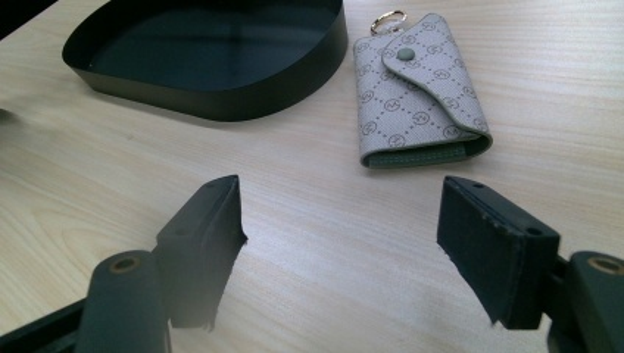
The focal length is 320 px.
Any idea how wide the grey patterned key pouch is? (Unit: m) Answer in JSON.
=> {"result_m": 0.062}
Tell me the distance between the camera and the dark tray. (Unit: m) Answer in JSON.
=> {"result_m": 0.281}
Please determine how far apart the dark tray at 217,61 and the grey patterned key pouch at 423,125 are. (Unit: m) Answer in JSON.
=> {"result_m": 0.198}
